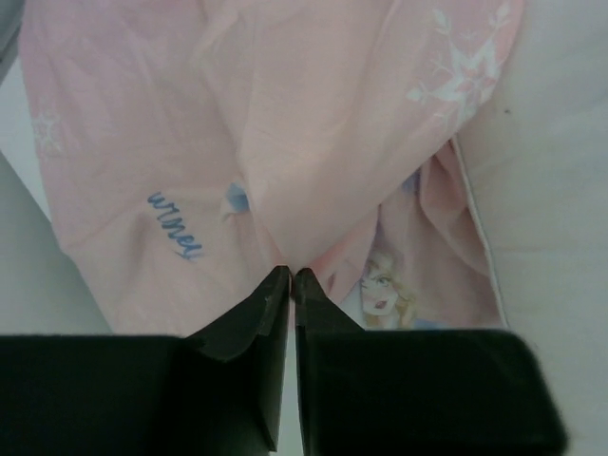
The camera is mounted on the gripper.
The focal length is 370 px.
Input: Looking at this photo, what's the depth of the pillowcase at [285, 142]? Tell me briefly.
Output: About 16.4 cm.
Input: From where the camera stands, is point [404, 123] or point [95, 209] closer? Tell me briefly.
Output: I'd say point [404, 123].
Input: Report the depth value at point [387, 107]. Tell me briefly.
Output: It's roughly 15.0 cm from the lens.
Input: Compute the depth of point [125, 323] in camera coordinates. Tell me briefly.
Output: Point [125, 323] sits about 43.3 cm away.
Input: Report the depth value at point [436, 34]. Tell me briefly.
Output: I'd estimate 14.9 cm.
Input: Tell me the distance from the viewpoint to point [222, 270]. Tell me briefly.
Output: Depth: 35.3 cm.
